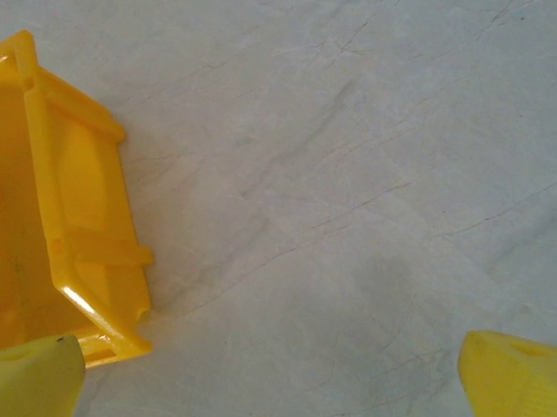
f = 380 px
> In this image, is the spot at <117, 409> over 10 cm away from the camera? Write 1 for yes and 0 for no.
1
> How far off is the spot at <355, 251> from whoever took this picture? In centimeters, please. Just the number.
21.0
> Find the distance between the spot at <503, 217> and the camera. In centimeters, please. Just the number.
19.5
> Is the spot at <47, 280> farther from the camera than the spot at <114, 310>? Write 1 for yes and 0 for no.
1
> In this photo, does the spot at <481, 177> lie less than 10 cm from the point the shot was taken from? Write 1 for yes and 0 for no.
0
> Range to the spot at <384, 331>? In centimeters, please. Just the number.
19.9
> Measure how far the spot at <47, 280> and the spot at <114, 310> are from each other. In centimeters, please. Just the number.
10.0
